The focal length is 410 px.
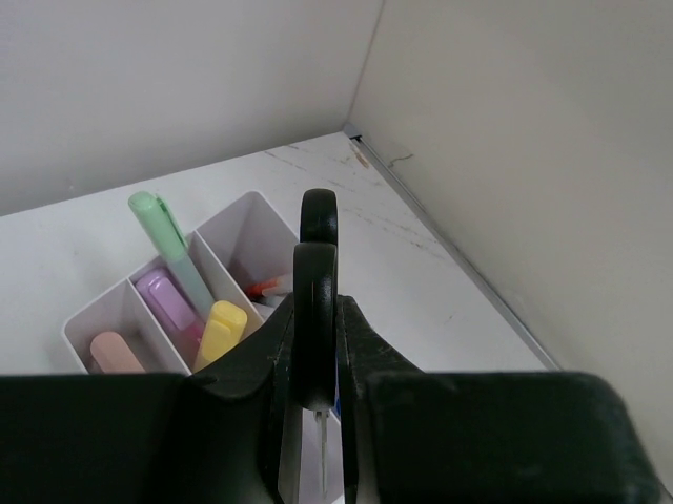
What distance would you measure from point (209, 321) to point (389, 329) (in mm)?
216

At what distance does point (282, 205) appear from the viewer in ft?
1.540

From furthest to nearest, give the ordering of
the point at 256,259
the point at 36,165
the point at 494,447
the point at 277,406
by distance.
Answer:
the point at 36,165
the point at 256,259
the point at 277,406
the point at 494,447

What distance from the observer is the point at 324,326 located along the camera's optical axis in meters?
0.109

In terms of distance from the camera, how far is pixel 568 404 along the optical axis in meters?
0.032

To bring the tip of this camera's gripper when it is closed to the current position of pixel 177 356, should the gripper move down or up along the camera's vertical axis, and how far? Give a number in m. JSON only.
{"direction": "down", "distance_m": 0.045}

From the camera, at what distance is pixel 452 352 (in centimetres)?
42.8

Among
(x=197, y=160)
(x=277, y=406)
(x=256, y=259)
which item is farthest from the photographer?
(x=197, y=160)

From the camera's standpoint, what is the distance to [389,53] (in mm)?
517

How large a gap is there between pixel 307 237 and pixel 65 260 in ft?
1.102

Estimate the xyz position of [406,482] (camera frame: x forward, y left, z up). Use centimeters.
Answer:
(2.9, -0.5, -1.6)

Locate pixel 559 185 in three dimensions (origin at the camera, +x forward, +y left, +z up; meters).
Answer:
(0.410, -0.221, 0.073)

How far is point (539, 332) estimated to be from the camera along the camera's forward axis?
1.598ft

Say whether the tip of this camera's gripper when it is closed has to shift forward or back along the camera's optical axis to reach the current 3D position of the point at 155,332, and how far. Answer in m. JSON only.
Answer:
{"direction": "forward", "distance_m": 0.126}

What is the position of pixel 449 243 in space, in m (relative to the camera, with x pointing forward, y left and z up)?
(0.531, -0.142, 0.019)

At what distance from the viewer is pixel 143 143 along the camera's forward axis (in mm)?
440

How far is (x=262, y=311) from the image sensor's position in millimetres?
268

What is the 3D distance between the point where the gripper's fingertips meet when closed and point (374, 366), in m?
0.069

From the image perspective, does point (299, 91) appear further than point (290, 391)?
Yes

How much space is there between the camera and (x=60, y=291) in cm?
34.4

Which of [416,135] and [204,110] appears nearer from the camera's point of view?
[204,110]

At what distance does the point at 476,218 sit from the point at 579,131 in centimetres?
15.3

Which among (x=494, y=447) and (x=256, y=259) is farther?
(x=256, y=259)

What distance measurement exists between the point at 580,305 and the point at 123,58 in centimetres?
51.0

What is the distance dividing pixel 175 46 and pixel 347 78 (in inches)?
9.63

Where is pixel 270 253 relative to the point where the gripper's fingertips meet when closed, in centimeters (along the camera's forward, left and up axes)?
(15.9, 4.6, 1.9)

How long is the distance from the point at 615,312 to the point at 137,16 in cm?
52.2
